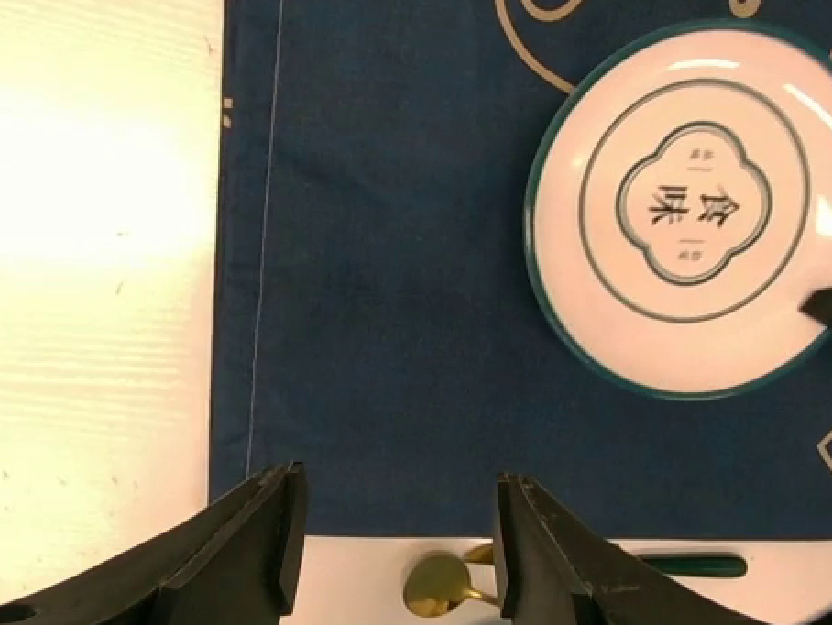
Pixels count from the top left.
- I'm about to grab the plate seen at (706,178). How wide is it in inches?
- 6.5 inches
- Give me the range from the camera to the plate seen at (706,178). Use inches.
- 14.4 inches
